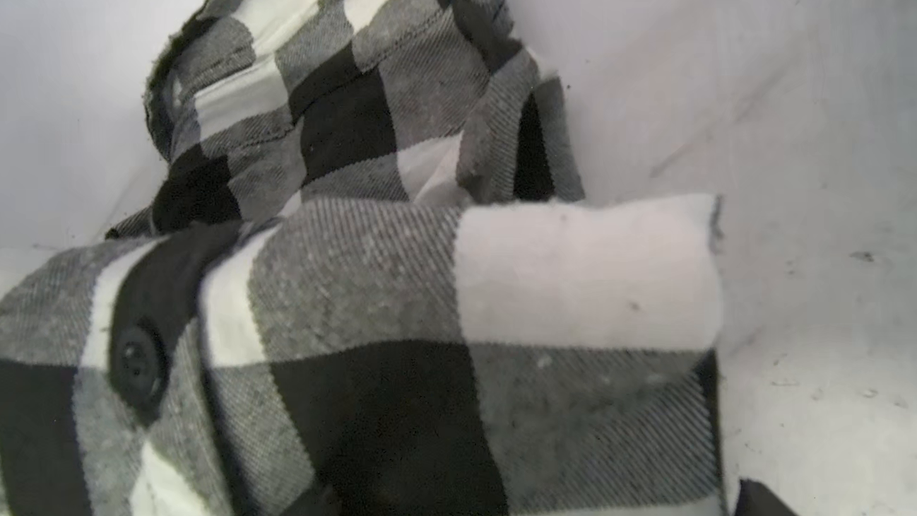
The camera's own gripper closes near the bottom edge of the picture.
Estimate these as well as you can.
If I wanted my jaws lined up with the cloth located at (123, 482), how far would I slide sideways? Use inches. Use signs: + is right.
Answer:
-3.4
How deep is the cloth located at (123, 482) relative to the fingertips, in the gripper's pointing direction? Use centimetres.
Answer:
0.8
